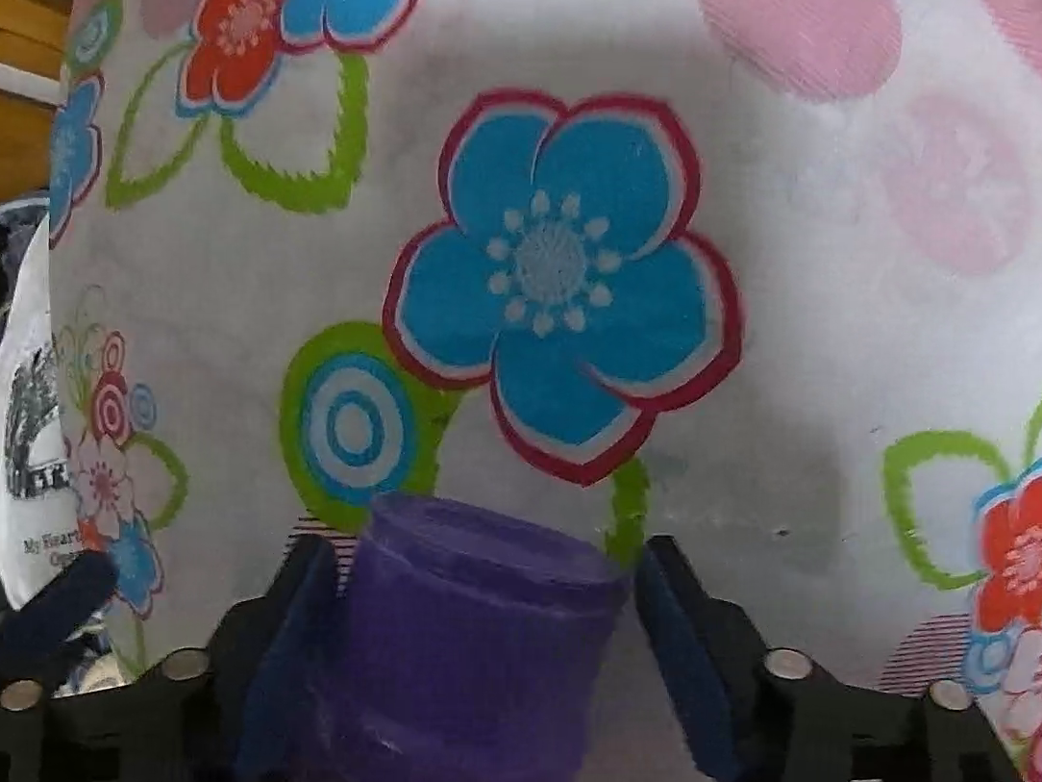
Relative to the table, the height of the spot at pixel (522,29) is 0 millimetres.
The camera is 134 millimetres above the table.
